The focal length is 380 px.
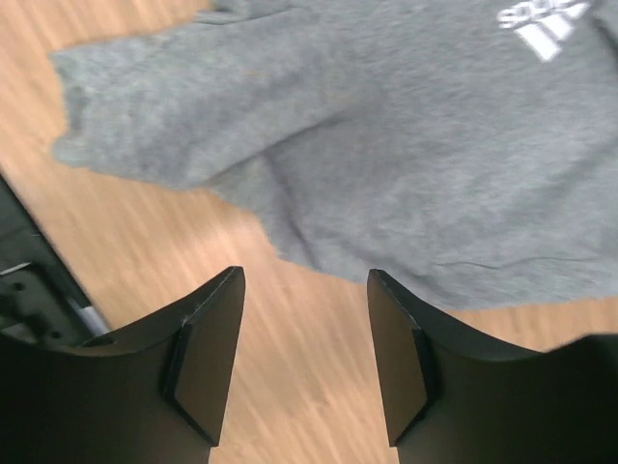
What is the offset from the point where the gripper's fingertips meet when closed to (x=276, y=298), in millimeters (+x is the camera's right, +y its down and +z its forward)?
(-21, 29, 115)

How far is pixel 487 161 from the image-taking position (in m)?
0.239

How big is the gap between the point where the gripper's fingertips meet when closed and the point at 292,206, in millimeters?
94

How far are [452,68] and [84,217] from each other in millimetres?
242

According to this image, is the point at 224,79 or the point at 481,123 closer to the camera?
the point at 224,79

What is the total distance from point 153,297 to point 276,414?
0.137 m

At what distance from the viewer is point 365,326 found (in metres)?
0.278

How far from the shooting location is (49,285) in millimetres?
248

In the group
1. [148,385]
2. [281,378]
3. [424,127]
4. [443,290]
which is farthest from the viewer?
[281,378]

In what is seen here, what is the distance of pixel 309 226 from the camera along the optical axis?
24.2cm

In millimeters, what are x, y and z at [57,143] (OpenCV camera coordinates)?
(-123, -43, 181)

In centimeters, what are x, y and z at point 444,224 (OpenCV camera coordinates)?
(8.9, -0.5, 25.2)

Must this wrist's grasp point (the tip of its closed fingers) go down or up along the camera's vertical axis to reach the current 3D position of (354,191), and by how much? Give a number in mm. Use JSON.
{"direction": "up", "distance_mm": 43}

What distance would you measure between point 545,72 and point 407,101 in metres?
0.083

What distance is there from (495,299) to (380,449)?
165 mm

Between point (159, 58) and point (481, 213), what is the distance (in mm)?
214

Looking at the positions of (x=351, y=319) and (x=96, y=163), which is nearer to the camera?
(x=96, y=163)

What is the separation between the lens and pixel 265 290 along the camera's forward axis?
26.2 centimetres

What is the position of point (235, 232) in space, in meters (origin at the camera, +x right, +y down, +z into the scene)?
(-0.049, 0.001, 0.246)

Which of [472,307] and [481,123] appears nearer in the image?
[481,123]

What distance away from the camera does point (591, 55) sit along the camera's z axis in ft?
0.722

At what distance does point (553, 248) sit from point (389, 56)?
0.576ft

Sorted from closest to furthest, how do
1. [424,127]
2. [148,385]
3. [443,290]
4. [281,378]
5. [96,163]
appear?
[148,385] → [96,163] → [424,127] → [443,290] → [281,378]

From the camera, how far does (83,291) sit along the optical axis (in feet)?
0.838

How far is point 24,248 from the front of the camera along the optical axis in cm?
23.9

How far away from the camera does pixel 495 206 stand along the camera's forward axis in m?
0.249

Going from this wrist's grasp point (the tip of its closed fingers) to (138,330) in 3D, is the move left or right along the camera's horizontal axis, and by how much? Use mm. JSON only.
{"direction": "left", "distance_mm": 35}
